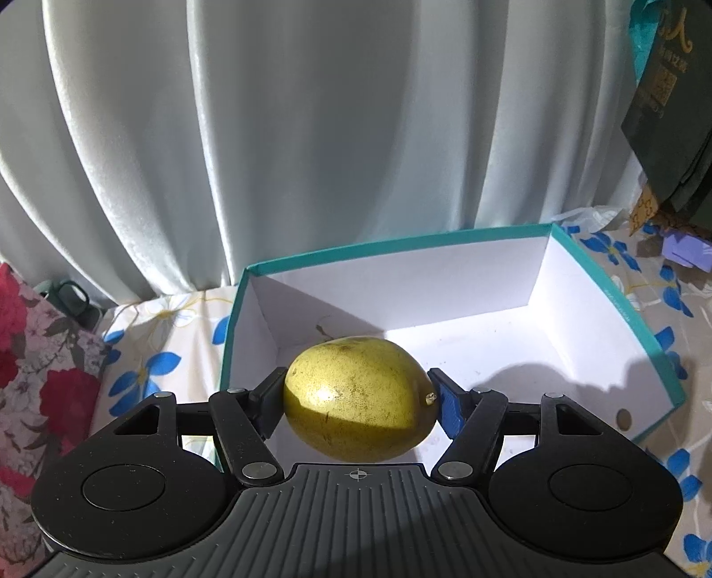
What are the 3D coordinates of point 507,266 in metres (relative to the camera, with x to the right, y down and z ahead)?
(0.144, -0.026, 0.293)

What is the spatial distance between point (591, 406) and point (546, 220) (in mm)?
319

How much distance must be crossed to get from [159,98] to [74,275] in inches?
11.99

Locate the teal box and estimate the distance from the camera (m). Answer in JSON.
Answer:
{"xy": [614, 311], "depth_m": 0.201}

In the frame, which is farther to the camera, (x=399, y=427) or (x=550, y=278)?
(x=550, y=278)

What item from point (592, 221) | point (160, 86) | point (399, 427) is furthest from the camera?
point (592, 221)

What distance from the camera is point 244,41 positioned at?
221 millimetres

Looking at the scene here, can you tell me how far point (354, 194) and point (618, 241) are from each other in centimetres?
43.2

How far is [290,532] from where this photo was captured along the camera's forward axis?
0.044 meters

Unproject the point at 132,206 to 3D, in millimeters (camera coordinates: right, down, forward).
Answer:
(-246, -96, 298)

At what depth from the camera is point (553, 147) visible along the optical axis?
0.363m

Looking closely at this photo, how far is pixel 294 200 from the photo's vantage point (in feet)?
1.193

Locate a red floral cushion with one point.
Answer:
(40, 378)

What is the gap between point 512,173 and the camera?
15.40 inches

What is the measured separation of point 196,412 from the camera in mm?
87

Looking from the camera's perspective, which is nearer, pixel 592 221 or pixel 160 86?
pixel 160 86

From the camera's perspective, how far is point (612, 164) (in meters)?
0.408

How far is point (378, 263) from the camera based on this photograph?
0.274m

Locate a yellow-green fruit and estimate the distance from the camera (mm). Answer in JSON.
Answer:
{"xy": [361, 399], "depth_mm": 106}

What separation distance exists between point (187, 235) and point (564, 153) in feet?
1.658
